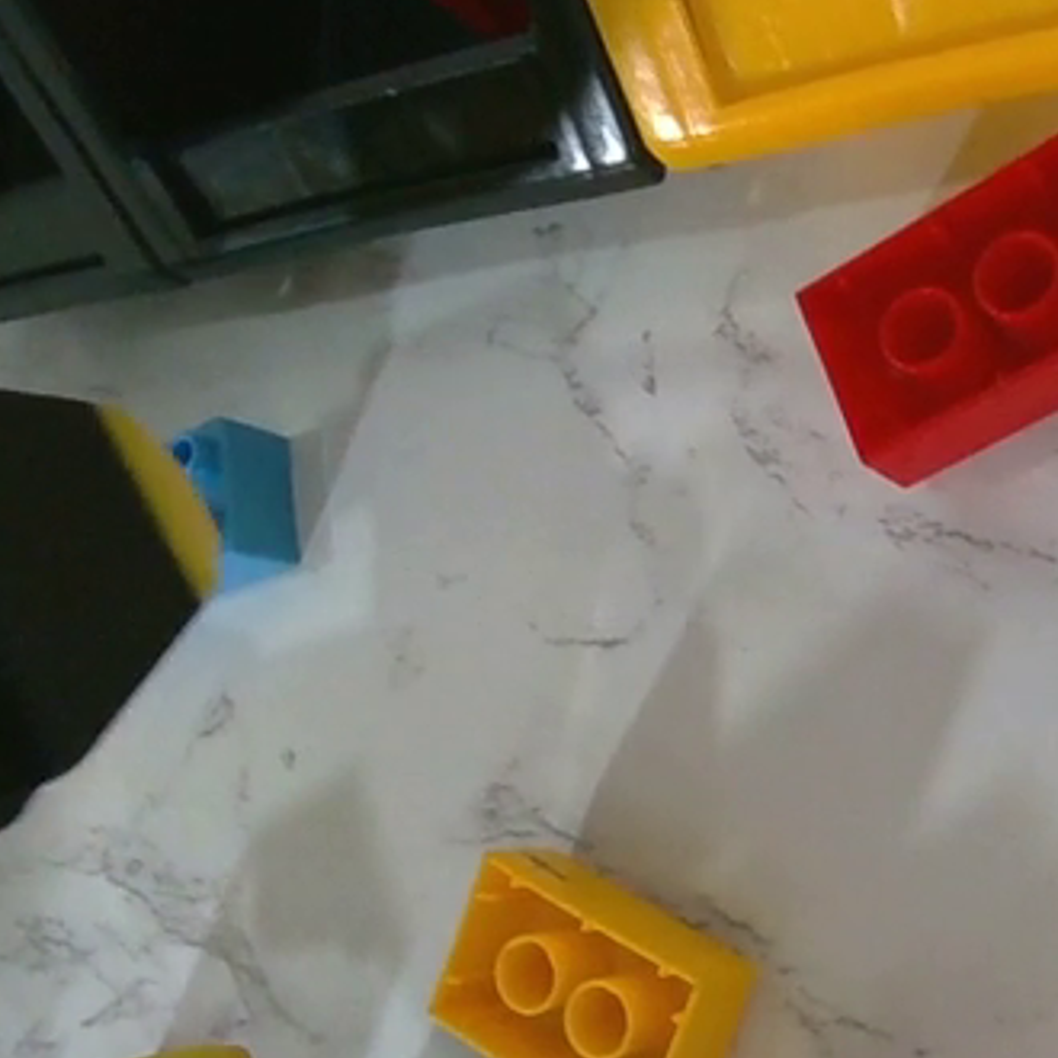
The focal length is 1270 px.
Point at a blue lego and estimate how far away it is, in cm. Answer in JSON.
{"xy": [242, 463], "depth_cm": 27.5}
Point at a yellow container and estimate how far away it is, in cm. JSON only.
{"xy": [774, 20], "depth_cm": 18.6}
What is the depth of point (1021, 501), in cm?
20.3
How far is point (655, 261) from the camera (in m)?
0.244
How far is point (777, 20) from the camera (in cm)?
18.6
